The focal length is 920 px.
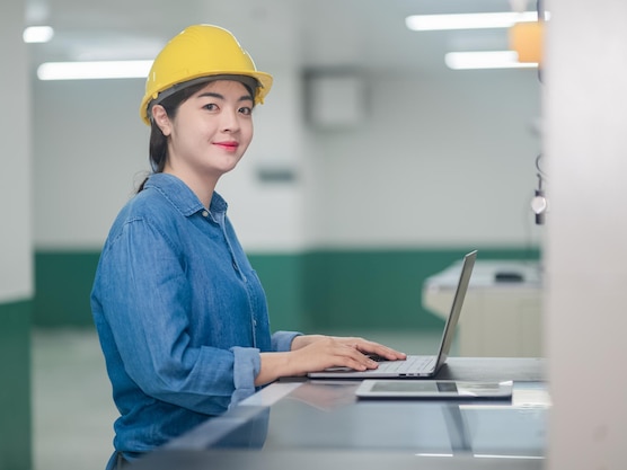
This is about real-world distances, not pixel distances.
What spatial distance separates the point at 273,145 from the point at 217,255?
756 centimetres

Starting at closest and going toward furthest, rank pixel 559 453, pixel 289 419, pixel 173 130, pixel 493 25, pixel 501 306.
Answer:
pixel 559 453 → pixel 289 419 → pixel 173 130 → pixel 501 306 → pixel 493 25

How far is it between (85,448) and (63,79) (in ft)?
20.9

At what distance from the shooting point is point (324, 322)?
10915 millimetres

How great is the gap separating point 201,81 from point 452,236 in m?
8.86

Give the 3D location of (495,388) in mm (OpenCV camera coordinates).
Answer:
(322, 271, 1628)

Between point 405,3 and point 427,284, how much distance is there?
275 cm

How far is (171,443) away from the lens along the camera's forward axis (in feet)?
3.92

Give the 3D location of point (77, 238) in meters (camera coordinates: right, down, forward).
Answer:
(-2.81, 0.04, 10.90)

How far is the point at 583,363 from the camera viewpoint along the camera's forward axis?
3.03 ft

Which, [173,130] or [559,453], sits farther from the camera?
[173,130]

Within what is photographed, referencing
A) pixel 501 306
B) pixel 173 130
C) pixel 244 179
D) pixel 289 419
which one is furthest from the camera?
pixel 244 179

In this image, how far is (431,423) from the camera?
1355 mm

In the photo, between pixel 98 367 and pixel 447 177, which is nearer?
pixel 98 367

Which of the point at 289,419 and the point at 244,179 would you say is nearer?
the point at 289,419

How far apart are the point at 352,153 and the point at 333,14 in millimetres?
3810

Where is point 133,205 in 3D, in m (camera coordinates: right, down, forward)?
(-0.36, -0.06, 1.82)

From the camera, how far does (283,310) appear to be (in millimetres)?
9623

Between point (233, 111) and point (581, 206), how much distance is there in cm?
115

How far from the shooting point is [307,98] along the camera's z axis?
10.0 metres

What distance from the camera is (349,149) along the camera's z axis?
10.8 metres

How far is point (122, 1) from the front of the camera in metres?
6.63

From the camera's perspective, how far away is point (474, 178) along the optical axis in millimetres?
10511
